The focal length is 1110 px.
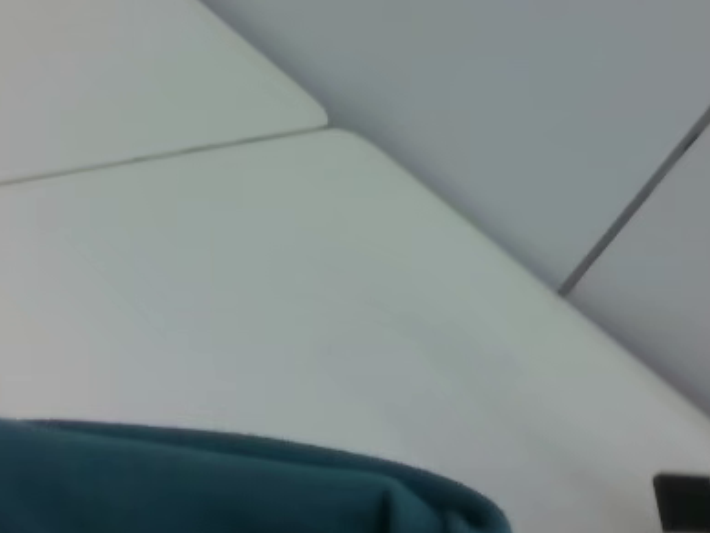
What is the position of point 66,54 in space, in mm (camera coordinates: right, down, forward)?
(-155, -114, 588)

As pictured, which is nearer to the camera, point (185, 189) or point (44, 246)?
point (44, 246)

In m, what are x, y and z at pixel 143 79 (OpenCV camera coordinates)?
(-0.118, -0.105, 0.615)

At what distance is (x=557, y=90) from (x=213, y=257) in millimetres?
270

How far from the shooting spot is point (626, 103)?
2.158 feet

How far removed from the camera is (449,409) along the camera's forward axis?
0.516m

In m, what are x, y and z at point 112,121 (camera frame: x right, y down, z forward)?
(-0.123, -0.073, 0.556)

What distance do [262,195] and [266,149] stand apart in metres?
0.057

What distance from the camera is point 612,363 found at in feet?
2.141

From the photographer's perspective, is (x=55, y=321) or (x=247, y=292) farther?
(x=247, y=292)

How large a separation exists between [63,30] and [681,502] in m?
0.401

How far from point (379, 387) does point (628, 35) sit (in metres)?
0.281

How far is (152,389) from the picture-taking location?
411 millimetres

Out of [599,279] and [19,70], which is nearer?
[19,70]

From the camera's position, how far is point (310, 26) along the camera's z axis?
74.3cm

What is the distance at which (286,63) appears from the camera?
755mm

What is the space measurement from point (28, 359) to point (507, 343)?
0.290 m

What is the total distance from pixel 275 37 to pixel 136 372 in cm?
39.7

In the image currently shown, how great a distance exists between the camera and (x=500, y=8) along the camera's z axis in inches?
26.76

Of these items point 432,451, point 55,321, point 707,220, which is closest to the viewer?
point 55,321

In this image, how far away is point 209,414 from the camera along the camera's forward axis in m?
0.418

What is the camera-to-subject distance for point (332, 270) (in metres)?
0.560

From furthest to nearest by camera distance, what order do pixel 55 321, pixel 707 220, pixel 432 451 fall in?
pixel 707 220 → pixel 432 451 → pixel 55 321
